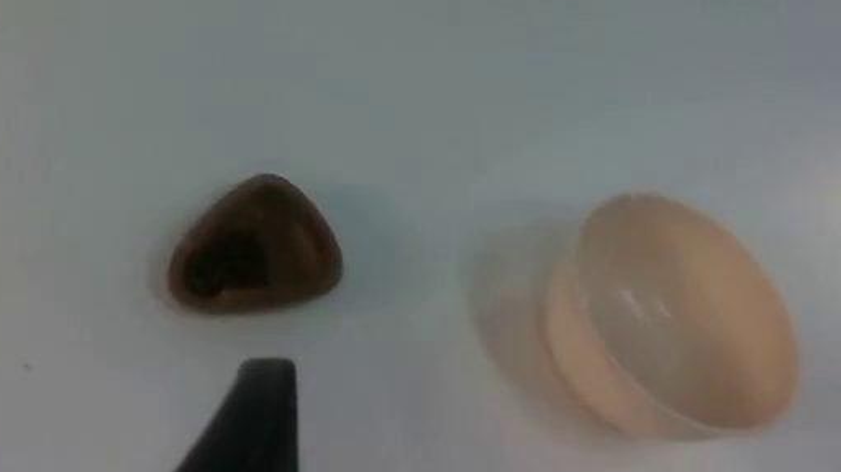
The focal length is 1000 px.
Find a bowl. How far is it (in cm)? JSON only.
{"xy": [668, 323], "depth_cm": 60.6}
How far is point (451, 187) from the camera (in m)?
0.618
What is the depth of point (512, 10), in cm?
75.3
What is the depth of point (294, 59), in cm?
63.1
